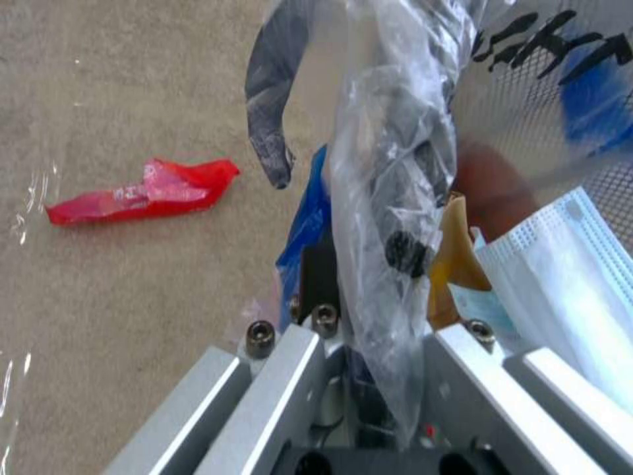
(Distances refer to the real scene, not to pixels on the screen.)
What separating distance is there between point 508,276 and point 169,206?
16.28 inches

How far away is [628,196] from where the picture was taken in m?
0.165

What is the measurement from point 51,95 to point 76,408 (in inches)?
13.38

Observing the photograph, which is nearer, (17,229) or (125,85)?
(17,229)

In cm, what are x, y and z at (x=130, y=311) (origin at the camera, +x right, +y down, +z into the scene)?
(-23.2, 7.0, 40.0)

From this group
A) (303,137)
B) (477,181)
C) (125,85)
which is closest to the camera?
(477,181)

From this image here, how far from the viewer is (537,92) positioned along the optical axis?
16.8 centimetres

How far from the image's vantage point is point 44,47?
0.491m

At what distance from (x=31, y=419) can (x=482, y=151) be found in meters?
0.464

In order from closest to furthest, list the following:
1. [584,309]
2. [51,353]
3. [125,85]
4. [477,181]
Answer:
[584,309] → [477,181] → [51,353] → [125,85]

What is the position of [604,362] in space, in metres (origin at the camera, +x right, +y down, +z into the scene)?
(0.117, 0.038, 0.129)

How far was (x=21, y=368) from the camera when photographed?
13.68 inches

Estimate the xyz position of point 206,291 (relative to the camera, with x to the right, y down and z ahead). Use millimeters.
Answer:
(-150, 55, 441)

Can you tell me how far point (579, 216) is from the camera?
0.150 metres

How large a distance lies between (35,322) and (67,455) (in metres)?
0.119

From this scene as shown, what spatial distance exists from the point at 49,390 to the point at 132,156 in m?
0.249

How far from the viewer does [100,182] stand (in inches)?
17.44

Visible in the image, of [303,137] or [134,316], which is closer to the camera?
[134,316]

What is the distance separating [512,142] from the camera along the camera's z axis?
0.611 feet

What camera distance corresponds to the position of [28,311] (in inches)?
14.43

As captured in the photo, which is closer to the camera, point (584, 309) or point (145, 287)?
point (584, 309)

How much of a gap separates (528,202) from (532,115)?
0.126ft

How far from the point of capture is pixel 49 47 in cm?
49.3
